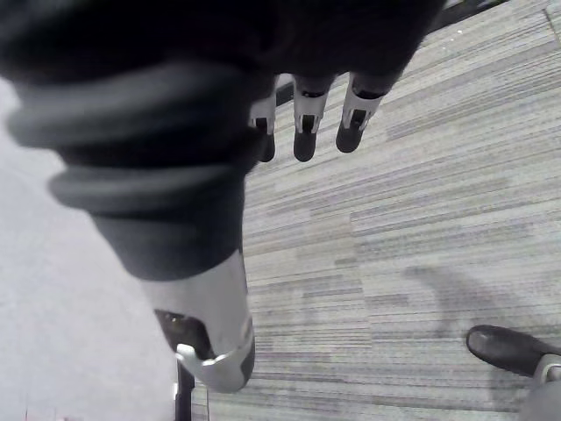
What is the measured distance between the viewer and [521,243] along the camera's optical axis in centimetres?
46.4

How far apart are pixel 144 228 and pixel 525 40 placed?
79.9 centimetres

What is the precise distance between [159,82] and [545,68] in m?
0.756

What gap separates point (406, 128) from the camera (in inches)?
23.69

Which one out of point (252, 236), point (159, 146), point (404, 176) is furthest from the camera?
point (252, 236)

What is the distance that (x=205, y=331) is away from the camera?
0.066 m

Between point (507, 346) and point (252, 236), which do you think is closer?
point (507, 346)

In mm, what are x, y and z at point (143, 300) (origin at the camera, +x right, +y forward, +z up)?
(-362, 740, -222)

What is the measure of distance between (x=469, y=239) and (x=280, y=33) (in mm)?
592

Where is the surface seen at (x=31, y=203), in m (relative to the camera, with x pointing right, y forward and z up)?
(-0.514, 0.561, 0.037)

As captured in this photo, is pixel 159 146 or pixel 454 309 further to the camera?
pixel 454 309

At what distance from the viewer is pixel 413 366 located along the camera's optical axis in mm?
513

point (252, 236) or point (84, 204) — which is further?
point (252, 236)

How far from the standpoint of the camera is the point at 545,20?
499mm

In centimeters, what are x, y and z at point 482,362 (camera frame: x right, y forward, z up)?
(37.2, 46.2, -25.1)

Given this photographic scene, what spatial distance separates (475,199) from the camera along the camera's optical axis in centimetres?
51.0

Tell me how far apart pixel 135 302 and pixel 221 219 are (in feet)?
2.586

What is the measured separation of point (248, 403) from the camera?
2.207 feet

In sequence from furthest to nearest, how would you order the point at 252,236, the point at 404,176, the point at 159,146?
the point at 252,236 → the point at 404,176 → the point at 159,146

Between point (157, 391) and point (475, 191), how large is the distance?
906mm

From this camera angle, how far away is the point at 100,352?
24.46 inches

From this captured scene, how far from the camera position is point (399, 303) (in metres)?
0.544

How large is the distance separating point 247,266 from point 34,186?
524 mm
